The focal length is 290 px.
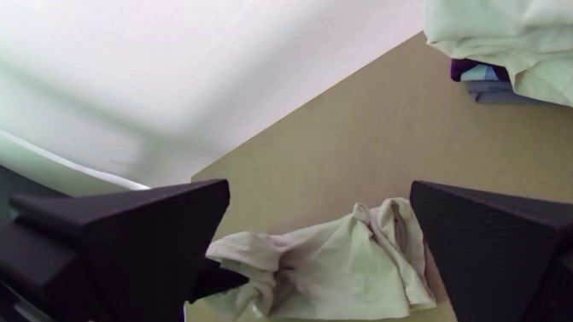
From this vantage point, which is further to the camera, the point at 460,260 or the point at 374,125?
the point at 374,125

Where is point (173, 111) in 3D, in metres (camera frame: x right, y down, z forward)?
(-0.298, -0.120, 0.723)

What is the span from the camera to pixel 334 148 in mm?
496

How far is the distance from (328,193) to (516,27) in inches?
14.60

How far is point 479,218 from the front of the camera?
0.204ft

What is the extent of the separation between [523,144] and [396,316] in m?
0.257

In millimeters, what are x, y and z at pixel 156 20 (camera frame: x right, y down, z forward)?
(-253, -250, 468)

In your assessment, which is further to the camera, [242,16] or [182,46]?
[182,46]

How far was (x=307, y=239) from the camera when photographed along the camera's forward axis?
1.439 ft

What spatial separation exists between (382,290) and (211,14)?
515mm

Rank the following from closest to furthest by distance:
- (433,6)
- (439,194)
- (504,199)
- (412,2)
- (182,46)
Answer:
(504,199) < (439,194) < (433,6) < (412,2) < (182,46)

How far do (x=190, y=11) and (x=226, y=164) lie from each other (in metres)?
0.433

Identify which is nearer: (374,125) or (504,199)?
(504,199)

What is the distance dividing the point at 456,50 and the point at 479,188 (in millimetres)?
163

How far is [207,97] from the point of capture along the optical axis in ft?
2.233

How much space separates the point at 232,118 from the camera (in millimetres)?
759

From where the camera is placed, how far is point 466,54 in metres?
0.255

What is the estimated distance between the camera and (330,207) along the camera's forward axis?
0.472m

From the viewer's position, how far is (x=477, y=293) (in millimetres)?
62

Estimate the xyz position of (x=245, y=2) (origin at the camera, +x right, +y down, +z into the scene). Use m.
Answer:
(-0.077, -0.267, 0.445)

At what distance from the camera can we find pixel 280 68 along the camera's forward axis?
1.957ft

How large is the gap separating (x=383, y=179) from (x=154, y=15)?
0.486 metres

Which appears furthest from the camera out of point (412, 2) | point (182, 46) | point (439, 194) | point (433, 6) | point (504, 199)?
point (182, 46)
